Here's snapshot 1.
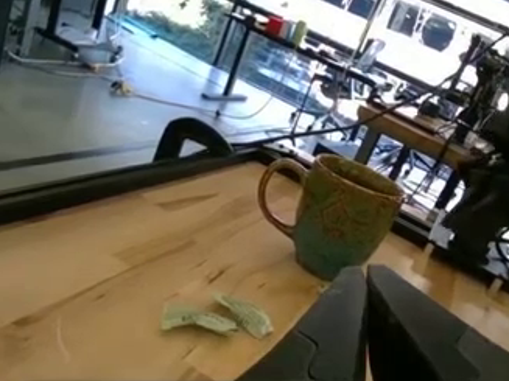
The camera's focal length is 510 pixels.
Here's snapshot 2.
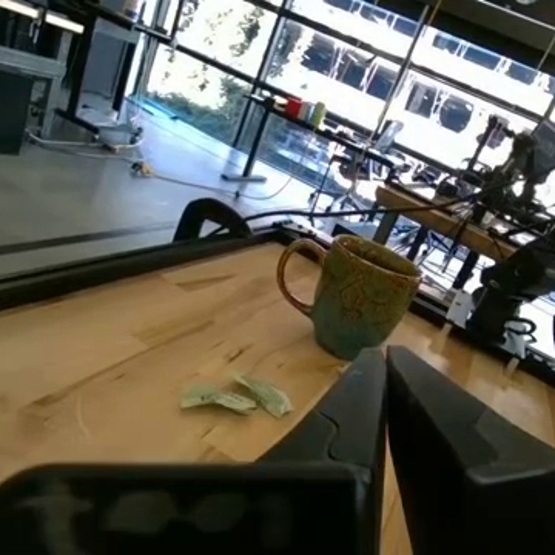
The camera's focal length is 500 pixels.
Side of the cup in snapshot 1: right.
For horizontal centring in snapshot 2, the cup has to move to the left.
